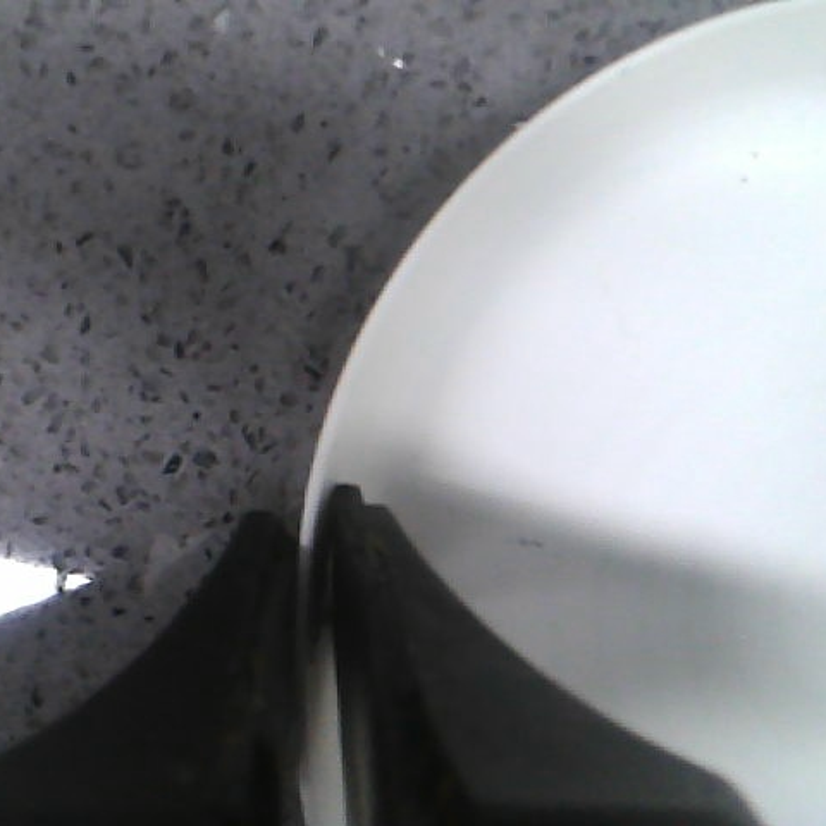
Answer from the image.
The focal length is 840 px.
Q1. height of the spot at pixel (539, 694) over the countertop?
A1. 5.6 cm

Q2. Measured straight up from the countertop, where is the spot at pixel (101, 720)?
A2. 5.9 cm

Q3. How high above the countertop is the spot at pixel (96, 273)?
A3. 0.0 cm

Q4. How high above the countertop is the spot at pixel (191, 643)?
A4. 4.4 cm

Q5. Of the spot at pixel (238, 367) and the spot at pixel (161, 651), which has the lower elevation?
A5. The spot at pixel (238, 367)

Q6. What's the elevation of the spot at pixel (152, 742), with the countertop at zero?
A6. 6.2 cm

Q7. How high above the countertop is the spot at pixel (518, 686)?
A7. 5.5 cm

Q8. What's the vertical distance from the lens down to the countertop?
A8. 13.1 cm

